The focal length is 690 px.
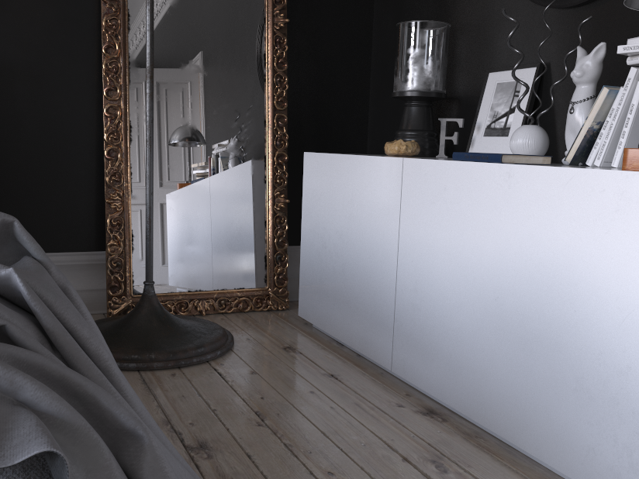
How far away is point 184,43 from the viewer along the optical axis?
355 cm

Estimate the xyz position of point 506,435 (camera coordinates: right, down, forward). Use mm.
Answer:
(573, 602, 2112)

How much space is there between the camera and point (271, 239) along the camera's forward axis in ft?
12.4

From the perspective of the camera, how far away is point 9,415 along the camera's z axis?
0.98 m

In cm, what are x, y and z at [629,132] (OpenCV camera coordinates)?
(93, -32, 208)

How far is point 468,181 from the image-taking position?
226 centimetres

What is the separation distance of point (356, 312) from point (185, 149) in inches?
51.5

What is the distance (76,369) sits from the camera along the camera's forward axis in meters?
1.20

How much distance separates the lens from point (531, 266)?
2001 millimetres

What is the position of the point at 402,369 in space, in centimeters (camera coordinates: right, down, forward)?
(32, 50, 264)

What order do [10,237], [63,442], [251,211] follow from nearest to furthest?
[63,442] → [10,237] → [251,211]

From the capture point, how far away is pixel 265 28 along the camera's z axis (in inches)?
147

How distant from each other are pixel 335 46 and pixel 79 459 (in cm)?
335

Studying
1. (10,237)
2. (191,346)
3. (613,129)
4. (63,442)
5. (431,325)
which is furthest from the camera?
(191,346)

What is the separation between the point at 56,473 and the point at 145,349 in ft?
6.29

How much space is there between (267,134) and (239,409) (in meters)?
1.80

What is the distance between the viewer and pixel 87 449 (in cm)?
103

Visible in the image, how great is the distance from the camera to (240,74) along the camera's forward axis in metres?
3.68

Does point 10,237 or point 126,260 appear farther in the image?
point 126,260

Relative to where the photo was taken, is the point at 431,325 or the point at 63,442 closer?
the point at 63,442

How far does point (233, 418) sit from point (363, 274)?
2.94 ft

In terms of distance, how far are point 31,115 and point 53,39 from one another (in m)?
0.39

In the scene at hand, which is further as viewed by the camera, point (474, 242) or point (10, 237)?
point (474, 242)
